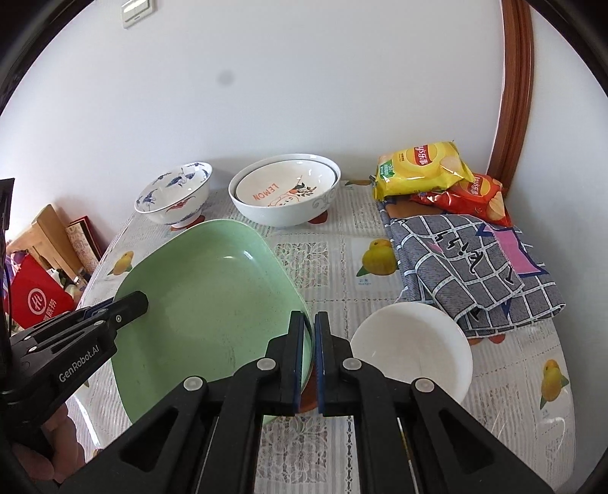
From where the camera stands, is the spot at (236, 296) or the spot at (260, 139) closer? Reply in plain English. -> Between the spot at (260, 139) and the spot at (236, 296), the nearer to the camera turns out to be the spot at (236, 296).
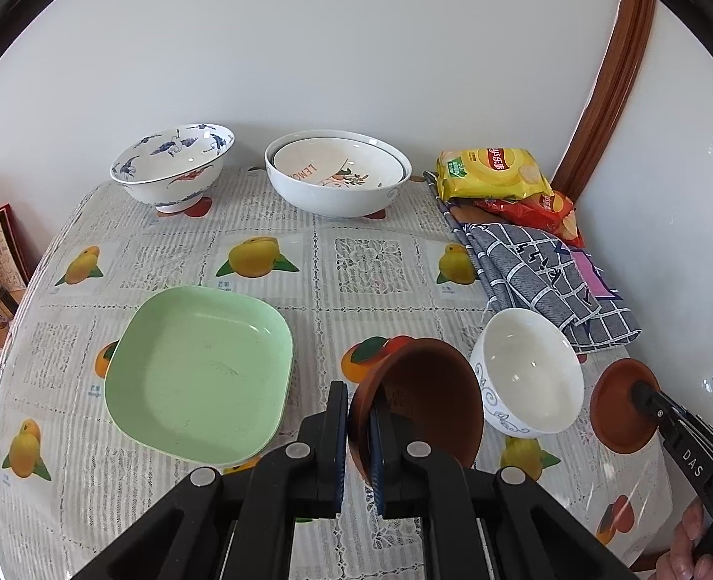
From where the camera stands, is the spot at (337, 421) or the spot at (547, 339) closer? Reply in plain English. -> Between the spot at (547, 339) and the spot at (337, 421), the nearer to the camera turns out to be the spot at (337, 421).
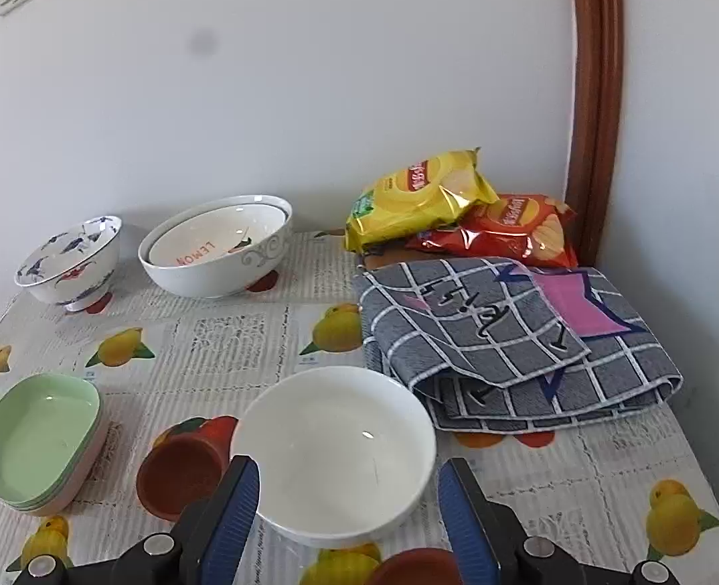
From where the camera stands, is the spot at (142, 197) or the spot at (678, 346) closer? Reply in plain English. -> Between the spot at (678, 346) and the spot at (142, 197), the nearer to the camera turns out to be the spot at (678, 346).
